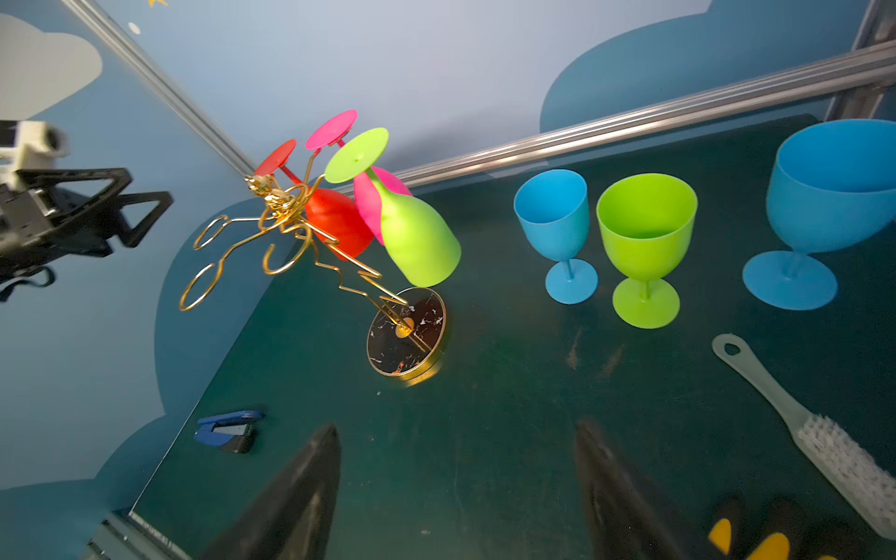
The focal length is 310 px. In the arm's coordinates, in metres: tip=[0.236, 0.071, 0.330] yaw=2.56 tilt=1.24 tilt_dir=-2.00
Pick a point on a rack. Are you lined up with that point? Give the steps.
Rack: at (404, 334)
Going straight down, the gripper lands at: (583, 524)
Gap right in the image ≈ -0.219 m
Gap up in the image ≈ 0.242 m
Image right, in the arm's axes = (cos(yaw), sin(yaw)) = (cos(2.56), sin(2.56)) = (-0.836, 0.549)
Image up, in the arm's axes = (-sin(yaw), cos(yaw)) = (-0.549, -0.836)
Move = gap right × image right + gap up × image up = -0.219 × (-0.836, 0.549) + 0.242 × (-0.549, -0.836) = (0.050, -0.323) m
Target = tip + move = (0.236, 0.071) + (0.050, -0.323) = (0.286, -0.252) m
Distance to move = √(0.050² + (-0.323)²) = 0.327 m
Lined up (within 0.02 m)? 0.327 ≥ 0.02, so no
